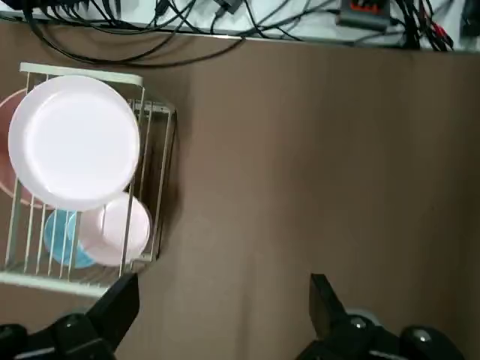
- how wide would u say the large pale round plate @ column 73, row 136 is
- 7.1 inches
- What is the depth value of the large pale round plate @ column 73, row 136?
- 16.0 inches
